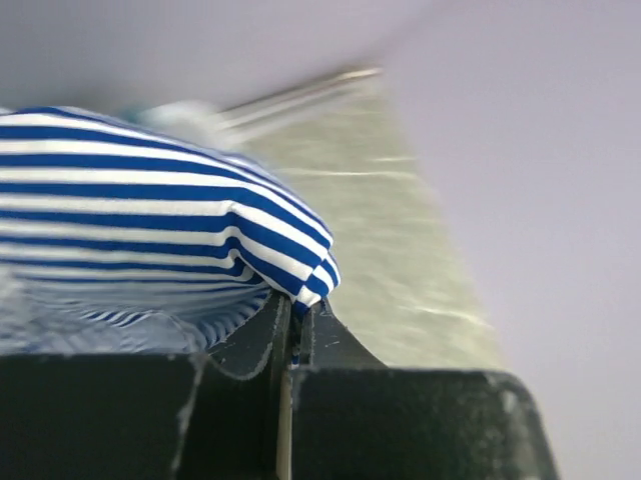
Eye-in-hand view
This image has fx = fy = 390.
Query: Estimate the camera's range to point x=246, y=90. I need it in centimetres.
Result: 47.0 centimetres
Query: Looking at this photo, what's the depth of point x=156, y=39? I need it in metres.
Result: 0.270 metres
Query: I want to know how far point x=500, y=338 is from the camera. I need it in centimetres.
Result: 70.0 centimetres
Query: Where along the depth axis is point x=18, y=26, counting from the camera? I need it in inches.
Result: 7.8 inches
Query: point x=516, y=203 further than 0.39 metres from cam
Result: Yes
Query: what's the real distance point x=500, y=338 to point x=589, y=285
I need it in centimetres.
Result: 19.7 centimetres
